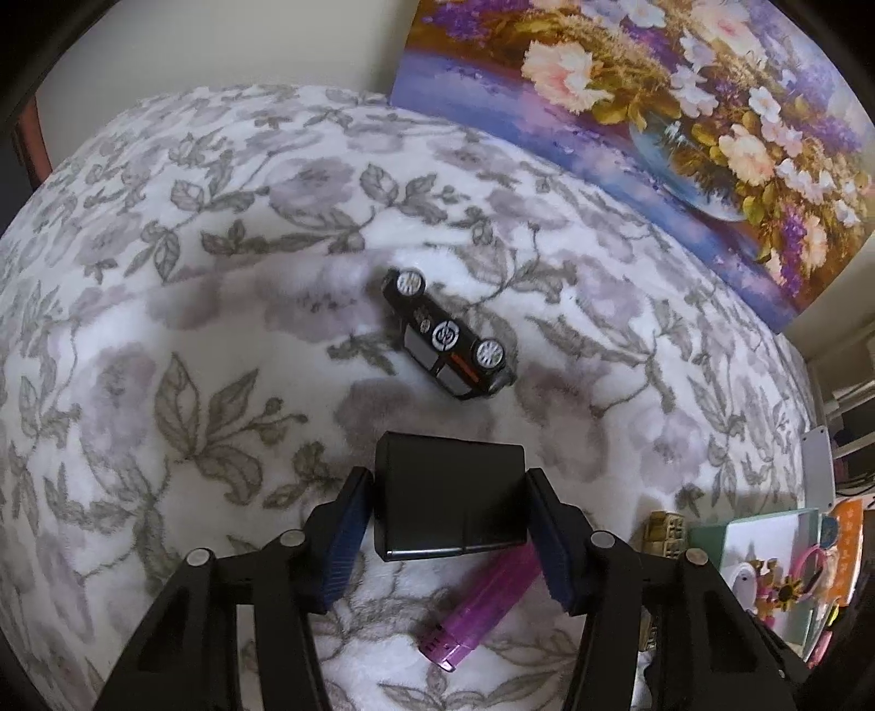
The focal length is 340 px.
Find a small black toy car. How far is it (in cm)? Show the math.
Pixel: (469, 363)
Endpoints: (382, 286), (500, 389)
Size in the image = √((500 - 382)² + (389 - 286)²) = 157 px
Actual size ≈ 6.4 cm
Distance = focal length × actual size / size in the image = 340 × 6.4 / 157 = 13.9 cm
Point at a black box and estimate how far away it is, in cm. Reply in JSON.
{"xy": [448, 497], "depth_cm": 10.1}
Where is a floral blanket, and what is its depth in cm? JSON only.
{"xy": [202, 363], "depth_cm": 12.8}
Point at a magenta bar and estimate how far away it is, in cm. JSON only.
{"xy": [512, 573], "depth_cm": 12.1}
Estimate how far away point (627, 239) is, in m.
0.244
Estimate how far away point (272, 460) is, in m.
0.123
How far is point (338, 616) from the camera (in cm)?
10.7
